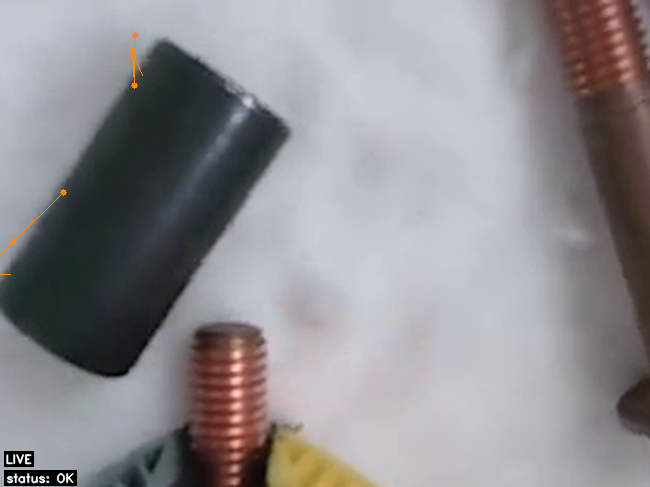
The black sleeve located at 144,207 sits 0.111 m from the camera.
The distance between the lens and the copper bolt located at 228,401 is 0.121 m.
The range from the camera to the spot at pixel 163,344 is 0.126 m.
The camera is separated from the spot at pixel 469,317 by 0.128 m.
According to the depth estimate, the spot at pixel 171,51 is 0.110 m from the camera.
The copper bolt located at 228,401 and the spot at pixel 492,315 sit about 0.037 m from each other.
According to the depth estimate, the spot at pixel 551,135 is 0.125 m from the camera.
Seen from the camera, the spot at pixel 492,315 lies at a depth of 0.129 m.
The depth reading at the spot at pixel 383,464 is 0.131 m.
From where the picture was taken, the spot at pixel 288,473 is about 0.115 m away.
